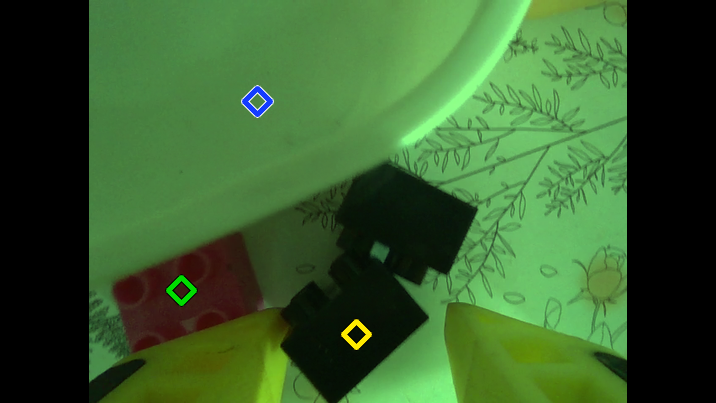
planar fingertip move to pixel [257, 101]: left 3.7 centimeters; up 5.4 centimeters
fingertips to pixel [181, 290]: left 5.0 centimeters; up 1.2 centimeters; back 0.1 centimeters
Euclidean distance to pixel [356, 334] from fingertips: 1.3 centimeters
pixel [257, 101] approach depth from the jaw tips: 4.5 centimeters
